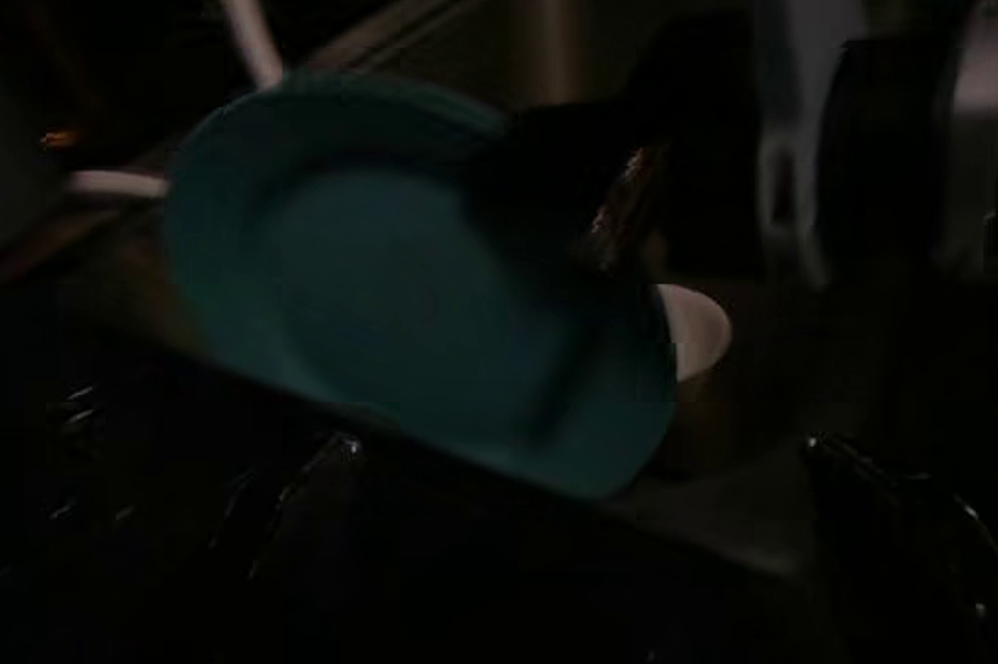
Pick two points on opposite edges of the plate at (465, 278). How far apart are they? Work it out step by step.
True size ~ 19.1 cm
Endpoints: (171, 167), (673, 357)
Size in pixels = sqrt((673 - 171)**2 + (357 - 167)**2) = 537 px
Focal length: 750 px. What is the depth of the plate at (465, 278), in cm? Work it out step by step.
Depth = focal length * true size / size in pixels = 750 * 19.1 / 537 = 26.7 cm
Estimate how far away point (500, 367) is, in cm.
29.1
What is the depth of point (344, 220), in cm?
28.1
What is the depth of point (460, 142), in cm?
23.1
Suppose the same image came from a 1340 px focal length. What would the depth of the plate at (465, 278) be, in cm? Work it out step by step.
Depth = focal length * true size / size in pixels = 1340 * 19.1 / 537 = 47.7 cm
